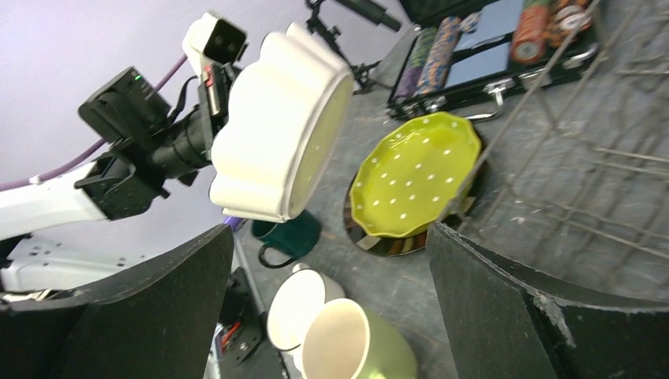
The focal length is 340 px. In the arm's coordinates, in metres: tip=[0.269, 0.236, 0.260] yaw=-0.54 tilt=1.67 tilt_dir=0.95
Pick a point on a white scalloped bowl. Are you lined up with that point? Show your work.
White scalloped bowl: pixel (275, 133)
Spot straight below the gripper: (518, 378)
Error right in the picture ~ -0.019 m
Error up in the picture ~ 0.063 m
Picture right, in the arm's axes = (cos(yaw), sin(yaw)) = (cos(-0.54), sin(-0.54)) = (0.858, -0.514)
Picture up, in the arm's axes = (-sin(yaw), cos(yaw)) = (0.514, 0.858)
Move = error right * picture right + error up * picture up = -0.019 * (0.858, -0.514) + 0.063 * (0.514, 0.858) = (0.016, 0.064) m
Target = tip + move = (0.269, 0.236) + (0.016, 0.064) = (0.285, 0.300) m
Distance to move = sqrt(0.016**2 + 0.064**2) = 0.066 m
Lined up (within 0.02 m)? 0.066 >= 0.02, so no
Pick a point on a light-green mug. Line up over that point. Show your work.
Light-green mug: pixel (355, 343)
Spot straight below the gripper: (518, 378)
Error right in the picture ~ -0.132 m
Error up in the picture ~ 0.048 m
Picture right, in the arm's axes = (cos(yaw), sin(yaw)) = (cos(-0.54), sin(-0.54)) = (0.858, -0.514)
Picture up, in the arm's axes = (-sin(yaw), cos(yaw)) = (0.514, 0.858)
Move = error right * picture right + error up * picture up = -0.132 * (0.858, -0.514) + 0.048 * (0.514, 0.858) = (-0.089, 0.109) m
Target = tip + move = (0.269, 0.236) + (-0.089, 0.109) = (0.180, 0.345) m
Distance to move = sqrt((-0.089)**2 + 0.109**2) = 0.141 m
Lined up to begin with (within 0.02 m)? 0.141 >= 0.02, so no
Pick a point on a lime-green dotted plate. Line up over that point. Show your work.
Lime-green dotted plate: pixel (414, 178)
Spot straight below the gripper: (518, 378)
Error right in the picture ~ -0.034 m
Error up in the picture ~ 0.249 m
Picture right, in the arm's axes = (cos(yaw), sin(yaw)) = (cos(-0.54), sin(-0.54)) = (0.858, -0.514)
Picture up, in the arm's axes = (-sin(yaw), cos(yaw)) = (0.514, 0.858)
Move = error right * picture right + error up * picture up = -0.034 * (0.858, -0.514) + 0.249 * (0.514, 0.858) = (0.099, 0.231) m
Target = tip + move = (0.269, 0.236) + (0.099, 0.231) = (0.368, 0.467) m
Distance to move = sqrt(0.099**2 + 0.231**2) = 0.251 m
Lined up to begin with (within 0.02 m)? 0.251 >= 0.02, so no
